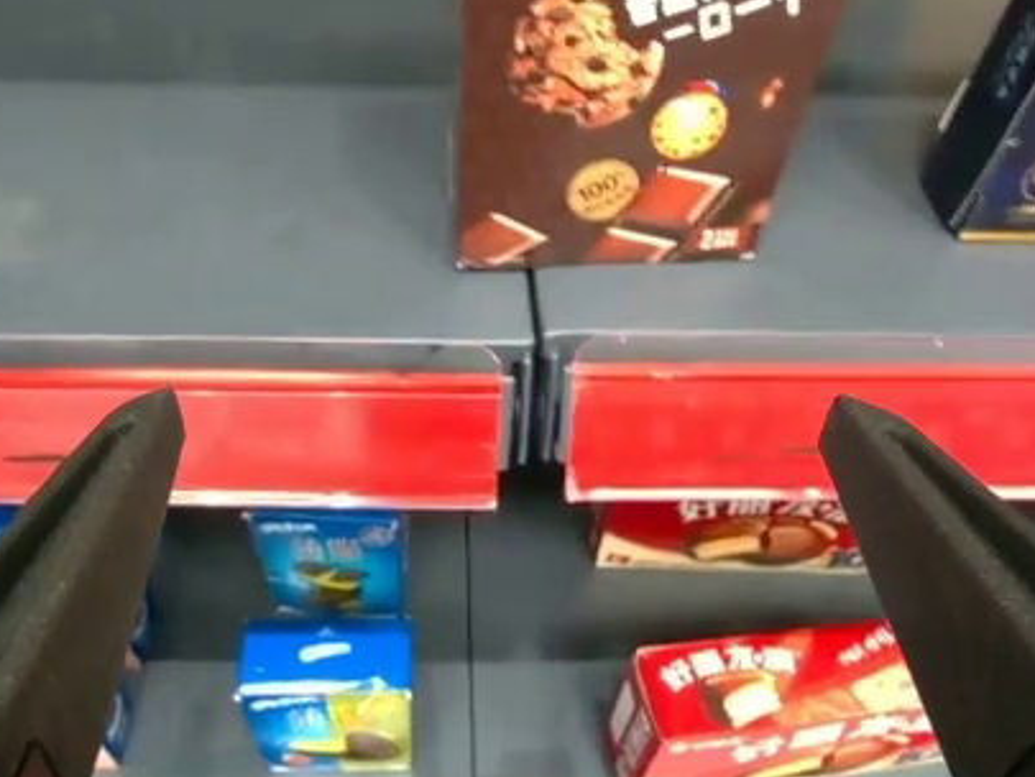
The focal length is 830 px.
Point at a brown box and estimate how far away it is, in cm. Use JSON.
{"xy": [637, 83], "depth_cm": 21.9}
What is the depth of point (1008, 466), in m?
0.255
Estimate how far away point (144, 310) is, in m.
0.245
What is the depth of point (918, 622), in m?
0.097
